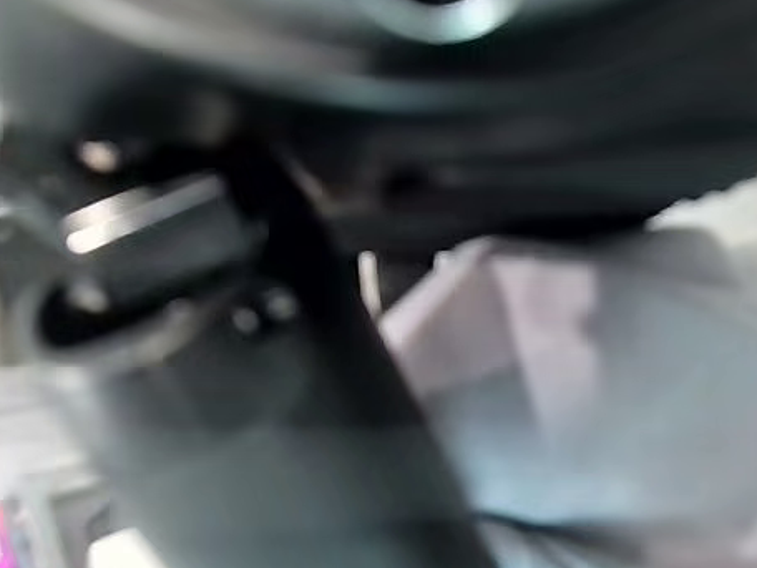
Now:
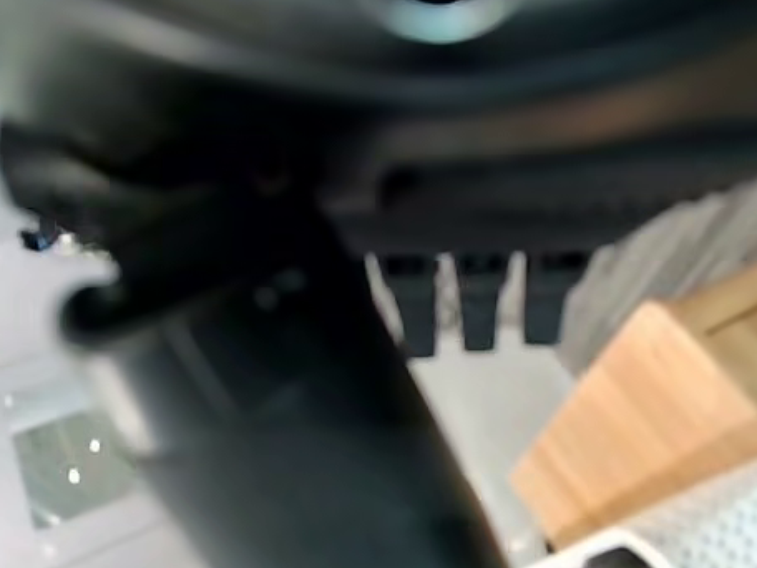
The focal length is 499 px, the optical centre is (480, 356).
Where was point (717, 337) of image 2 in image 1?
hidden
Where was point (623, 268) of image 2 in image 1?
hidden
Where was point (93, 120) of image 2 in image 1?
on the gripper
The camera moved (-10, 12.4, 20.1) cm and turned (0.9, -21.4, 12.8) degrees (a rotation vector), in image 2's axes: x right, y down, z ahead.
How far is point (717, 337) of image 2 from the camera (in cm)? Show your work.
Same point in image 1: hidden, so can't triangulate
Depth ≈ 40.2 cm
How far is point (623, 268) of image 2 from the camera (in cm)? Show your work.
Same point in image 1: hidden, so can't triangulate
Depth ≈ 97.6 cm
